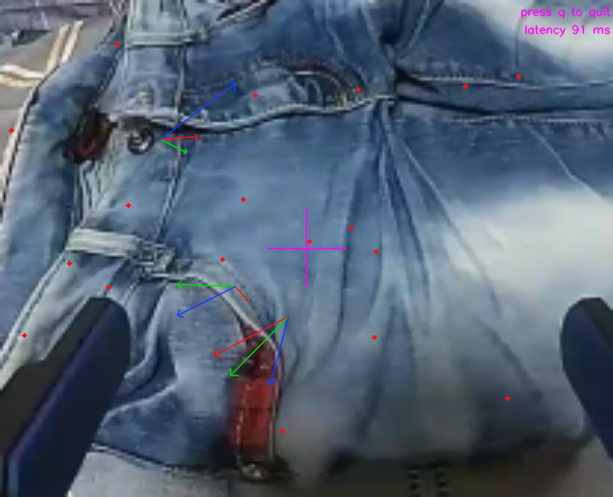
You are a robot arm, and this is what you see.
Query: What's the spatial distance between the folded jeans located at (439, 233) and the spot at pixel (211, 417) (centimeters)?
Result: About 13.3 cm
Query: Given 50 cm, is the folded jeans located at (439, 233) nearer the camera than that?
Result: Yes
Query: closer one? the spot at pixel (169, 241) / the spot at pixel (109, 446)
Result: The spot at pixel (109, 446)
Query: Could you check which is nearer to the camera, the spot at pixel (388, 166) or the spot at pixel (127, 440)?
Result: The spot at pixel (127, 440)
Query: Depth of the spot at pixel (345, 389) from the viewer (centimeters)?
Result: About 22.3 cm
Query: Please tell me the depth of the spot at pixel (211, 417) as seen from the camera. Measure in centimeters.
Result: About 21.0 cm
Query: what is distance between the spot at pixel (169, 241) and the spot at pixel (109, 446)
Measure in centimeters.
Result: About 9.8 cm
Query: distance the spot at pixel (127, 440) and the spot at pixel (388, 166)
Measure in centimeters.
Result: About 18.2 cm
